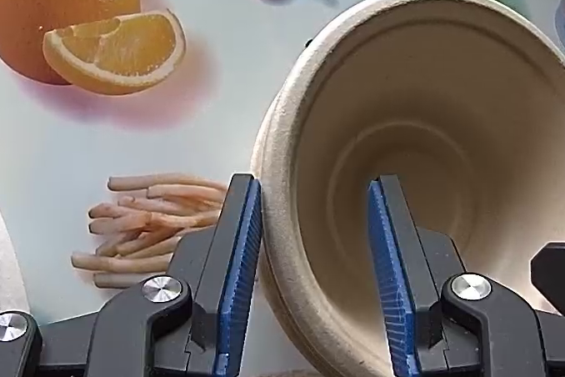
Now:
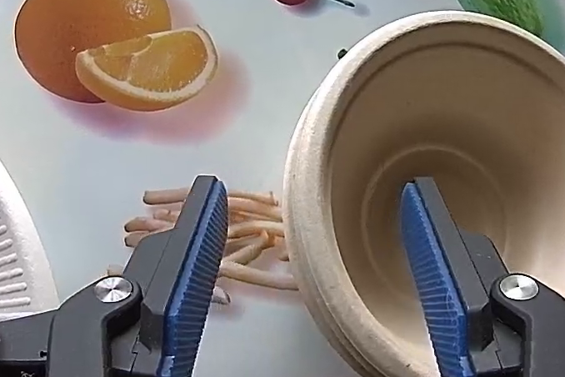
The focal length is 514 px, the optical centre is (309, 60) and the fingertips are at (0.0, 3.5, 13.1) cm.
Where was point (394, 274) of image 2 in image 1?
[361, 263]
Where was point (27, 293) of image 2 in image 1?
out of view
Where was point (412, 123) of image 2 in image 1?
[387, 99]
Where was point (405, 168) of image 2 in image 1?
[377, 145]
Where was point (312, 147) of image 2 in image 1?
[280, 131]
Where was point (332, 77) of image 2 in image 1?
[302, 61]
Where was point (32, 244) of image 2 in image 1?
out of view
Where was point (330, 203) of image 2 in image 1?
[295, 189]
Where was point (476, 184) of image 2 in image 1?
[449, 164]
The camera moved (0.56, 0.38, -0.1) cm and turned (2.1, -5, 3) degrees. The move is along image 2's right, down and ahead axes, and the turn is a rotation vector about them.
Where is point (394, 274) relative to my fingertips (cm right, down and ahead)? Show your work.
Same point in image 1: (361, 263)
Lens distortion: too large to triangulate
Depth by eye ≈ 16.8 cm
Right of the camera ≈ 3.0 cm
Down from the camera ≈ 7.5 cm
From the fingertips = (right, down, depth) - fingertips = (3.0, 7.5, 16.8) - (0.0, 3.5, 13.1) = (3.0, 4.0, 3.7) cm
Between the fingers? no
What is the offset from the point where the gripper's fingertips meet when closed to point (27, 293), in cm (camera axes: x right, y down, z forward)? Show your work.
Same point in image 1: out of view, so can't triangulate
Depth by eye ≈ 11.4 cm
Right of the camera ≈ -7.7 cm
Down from the camera ≈ 6.3 cm
From the fingertips = (right, down, depth) - fingertips = (-7.7, 6.3, 11.4) - (0.0, 3.5, 13.1) = (-7.7, 2.8, -1.7) cm
Between the fingers? no
